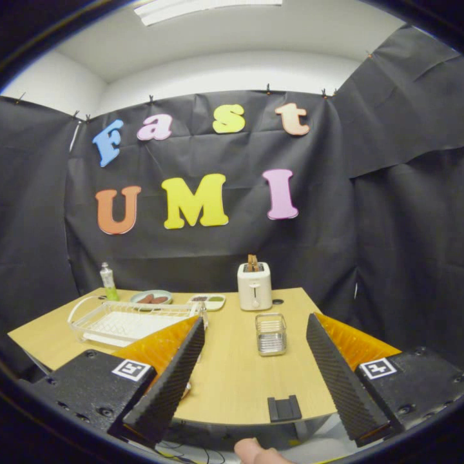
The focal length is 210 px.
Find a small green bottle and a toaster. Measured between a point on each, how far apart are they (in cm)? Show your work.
Small green bottle: pixel (106, 272), depth: about 73.6 cm
Toaster: pixel (252, 281), depth: about 73.4 cm
Difference in the image plane: about 65.9 cm
Depth difference = 73.6 - 73.4 = 0.2 cm
Total distance = sqrt(difference in the image plane^2 + depth difference^2) = sqrt(65.9^2 + 0.2^2) = 65.9 cm
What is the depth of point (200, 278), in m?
1.058
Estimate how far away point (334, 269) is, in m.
1.101
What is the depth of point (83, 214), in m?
0.937
